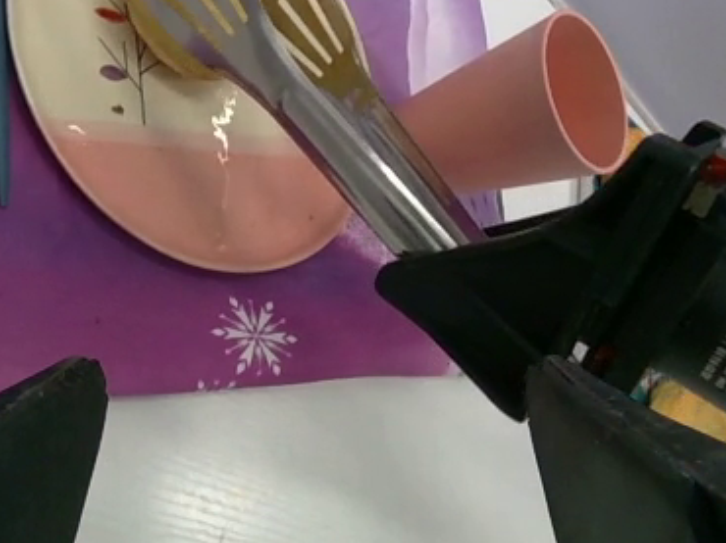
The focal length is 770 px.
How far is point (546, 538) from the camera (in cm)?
52.8
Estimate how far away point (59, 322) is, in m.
0.305
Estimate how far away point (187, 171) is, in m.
0.356
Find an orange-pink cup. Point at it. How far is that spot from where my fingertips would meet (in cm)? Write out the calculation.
Where the fingertips would meet: at (314, 363), depth ≈ 14.9 cm
Orange-pink cup: at (532, 112), depth ≈ 37.1 cm
Forward = object depth - fingertip depth = 37.1 - 14.9 = 22.2 cm
Right of the fingertips ≈ 9.7 cm
Down from the fingertips ≈ -9.7 cm
Straight-line distance = √(forward² + right² + down²) = √(22.2² + 9.7² + (-9.7)²) = 26.1 cm
